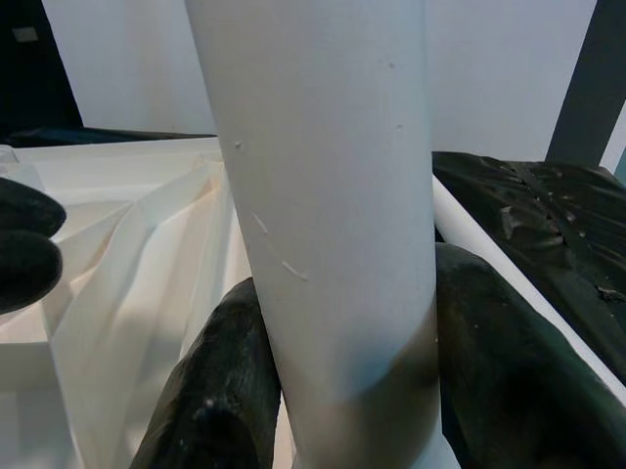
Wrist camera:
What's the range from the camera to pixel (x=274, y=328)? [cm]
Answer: 7.0 cm
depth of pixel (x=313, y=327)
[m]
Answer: 0.064 m
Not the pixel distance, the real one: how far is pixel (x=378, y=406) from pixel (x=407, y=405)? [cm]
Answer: 0.6 cm
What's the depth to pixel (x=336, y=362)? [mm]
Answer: 66 mm
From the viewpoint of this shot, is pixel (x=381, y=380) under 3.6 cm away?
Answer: no
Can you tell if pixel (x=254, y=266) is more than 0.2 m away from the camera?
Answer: no
